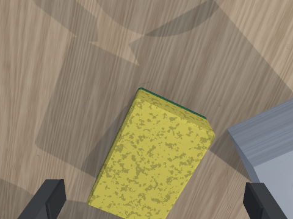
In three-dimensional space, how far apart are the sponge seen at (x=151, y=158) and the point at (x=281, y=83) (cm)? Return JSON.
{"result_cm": 11.7}
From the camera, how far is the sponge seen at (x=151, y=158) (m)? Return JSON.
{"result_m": 0.172}
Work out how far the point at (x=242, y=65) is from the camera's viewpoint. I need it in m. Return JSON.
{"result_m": 0.183}
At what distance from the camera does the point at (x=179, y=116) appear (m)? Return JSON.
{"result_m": 0.163}
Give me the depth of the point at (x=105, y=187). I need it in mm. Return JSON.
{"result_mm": 181}
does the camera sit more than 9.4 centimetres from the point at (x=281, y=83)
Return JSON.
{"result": true}
